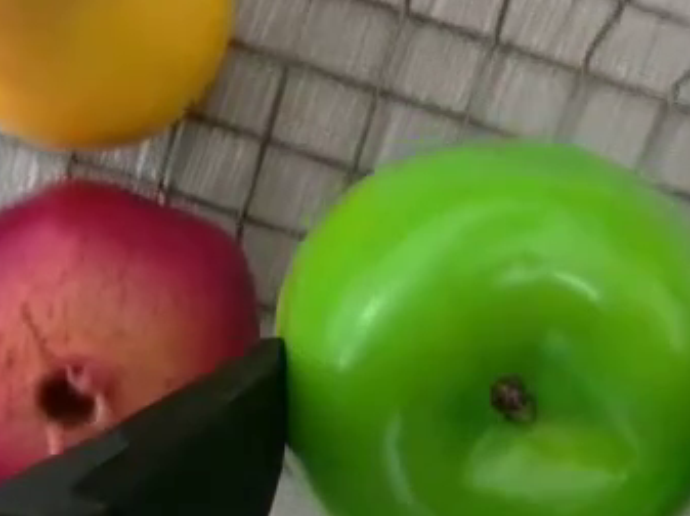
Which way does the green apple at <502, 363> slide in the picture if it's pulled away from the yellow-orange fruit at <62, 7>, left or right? right
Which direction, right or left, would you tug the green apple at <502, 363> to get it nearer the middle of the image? left
